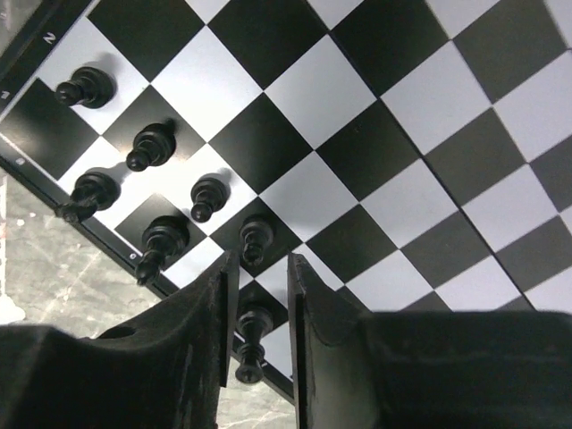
Q: lateral offset of the black pawn near <88, 91> from the end effector's fingertips. Use m. Count right as positive.
=> -0.065
Side of the board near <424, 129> with respect to the end effector: left or right?
=> right
distance from camera to the black pawn near <88, 91> (m)?
=> 0.144
If we only count the gripper's forward direction, how far is the board from the fingertips (m)?
=> 0.045
